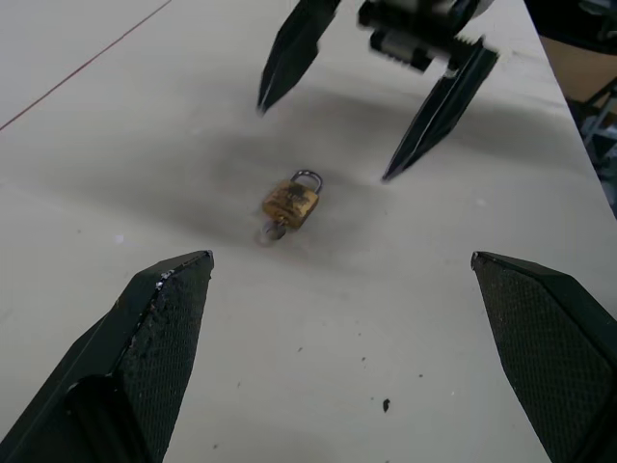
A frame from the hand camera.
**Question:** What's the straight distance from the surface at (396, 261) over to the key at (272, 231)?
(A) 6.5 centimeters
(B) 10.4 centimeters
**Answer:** A

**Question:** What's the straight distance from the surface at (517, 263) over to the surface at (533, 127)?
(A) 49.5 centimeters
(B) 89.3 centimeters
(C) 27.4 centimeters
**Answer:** C

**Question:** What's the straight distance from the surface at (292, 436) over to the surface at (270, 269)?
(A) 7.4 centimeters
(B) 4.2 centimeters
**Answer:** A

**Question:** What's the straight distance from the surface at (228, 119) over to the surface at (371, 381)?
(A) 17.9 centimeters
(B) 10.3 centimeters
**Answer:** A

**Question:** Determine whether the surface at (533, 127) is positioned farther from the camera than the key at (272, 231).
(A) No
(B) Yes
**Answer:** B

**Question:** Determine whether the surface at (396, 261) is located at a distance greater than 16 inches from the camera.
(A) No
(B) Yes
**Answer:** A

